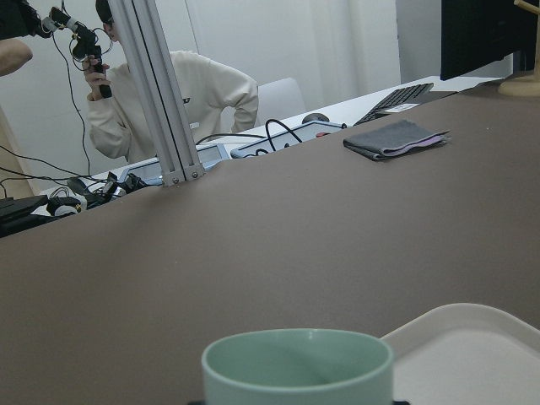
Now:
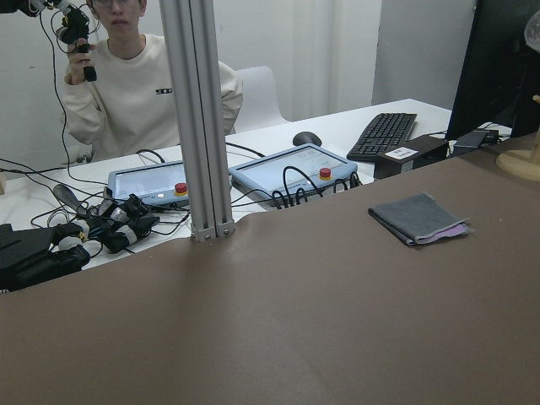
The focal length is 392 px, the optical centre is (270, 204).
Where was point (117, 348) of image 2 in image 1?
[65, 263]
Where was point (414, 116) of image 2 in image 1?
[430, 84]
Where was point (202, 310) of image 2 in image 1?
[152, 229]
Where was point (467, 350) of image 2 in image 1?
[412, 224]
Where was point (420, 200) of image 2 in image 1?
[399, 126]
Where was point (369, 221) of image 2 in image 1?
[341, 150]
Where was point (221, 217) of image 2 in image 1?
[188, 162]
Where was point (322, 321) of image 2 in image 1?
[264, 222]
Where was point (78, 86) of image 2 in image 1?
[98, 102]
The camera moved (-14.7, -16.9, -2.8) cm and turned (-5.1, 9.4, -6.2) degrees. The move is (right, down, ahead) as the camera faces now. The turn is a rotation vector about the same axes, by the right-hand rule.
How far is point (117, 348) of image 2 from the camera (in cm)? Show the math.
Same point in image 1: (65, 263)
Lens distortion: small
Corrected for the turn = (65, 263) rotated by (5.1, -9.4, 6.2) degrees = (-27, 204)
Disparity in x = -27 - 117 = -144 px
Pixels from centre = -27 - 270 = -297 px
Depth = (focal length * move right - pixels from centre * move ahead) / disparity = (392 * (-14.7) - (-297) * (-2.8)) / (-144) = (-5762.4 - 831.6) / (-144) = -6594 / (-144) = 45.8 cm
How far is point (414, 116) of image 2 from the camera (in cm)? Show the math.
Same point in image 1: (430, 84)
Lens distortion: small
Corrected for the turn = (430, 84) rotated by (5.1, -9.4, 6.2) degrees = (376, 67)
Disparity in y = 67 - 116 = -49 px
Pixels from centre = 67 - 204 = -137 px
Depth = (focal length * move down - pixels from centre * move ahead) / disparity = (392 * (-16.9) - (-137) * (-2.8)) / (-49) = (-6624.8 - 383.6) / (-49) = -7008.4 / (-49) = 143.0 cm
